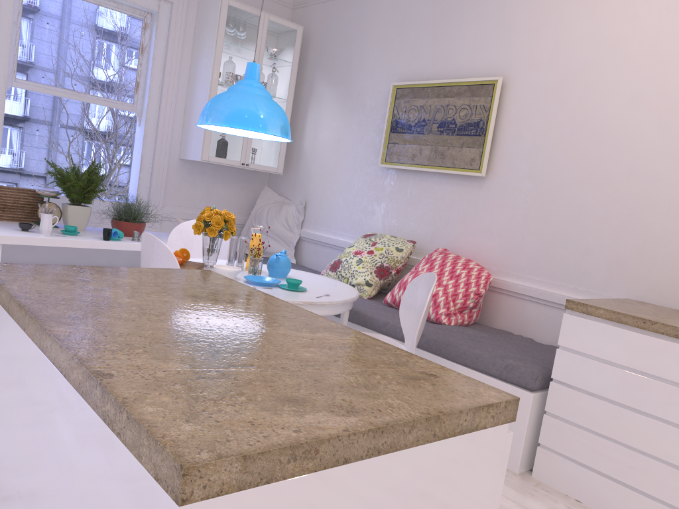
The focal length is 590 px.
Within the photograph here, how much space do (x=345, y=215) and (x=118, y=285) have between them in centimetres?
343

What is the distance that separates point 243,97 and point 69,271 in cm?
192

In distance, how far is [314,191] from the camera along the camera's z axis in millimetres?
5146

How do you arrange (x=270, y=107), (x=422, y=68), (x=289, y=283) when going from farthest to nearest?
(x=422, y=68) > (x=270, y=107) > (x=289, y=283)

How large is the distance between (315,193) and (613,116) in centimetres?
257

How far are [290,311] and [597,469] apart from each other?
176 cm

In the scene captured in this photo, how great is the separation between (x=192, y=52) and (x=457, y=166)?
2538 millimetres

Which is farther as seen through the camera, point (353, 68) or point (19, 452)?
point (353, 68)

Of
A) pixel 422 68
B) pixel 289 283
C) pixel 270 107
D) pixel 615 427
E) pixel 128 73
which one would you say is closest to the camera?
pixel 615 427

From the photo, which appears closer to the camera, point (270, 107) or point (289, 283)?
point (289, 283)

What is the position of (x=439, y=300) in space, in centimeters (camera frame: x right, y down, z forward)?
(59, 27, 344)

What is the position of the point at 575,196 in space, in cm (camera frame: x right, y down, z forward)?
(134, -33, 335)

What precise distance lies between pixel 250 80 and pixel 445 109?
1.39 meters

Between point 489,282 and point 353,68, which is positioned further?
point 353,68

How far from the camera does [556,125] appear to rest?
346 centimetres

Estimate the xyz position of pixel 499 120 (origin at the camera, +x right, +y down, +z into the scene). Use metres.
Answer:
(1.02, -0.86, 3.75)

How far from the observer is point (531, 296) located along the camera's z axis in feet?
11.5

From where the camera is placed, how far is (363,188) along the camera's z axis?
184 inches

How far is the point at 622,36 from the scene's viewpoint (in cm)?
319

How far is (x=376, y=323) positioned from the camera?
3415 mm

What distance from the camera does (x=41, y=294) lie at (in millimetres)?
1264

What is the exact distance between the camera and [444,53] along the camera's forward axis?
4.12 metres

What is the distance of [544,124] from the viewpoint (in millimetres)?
3519
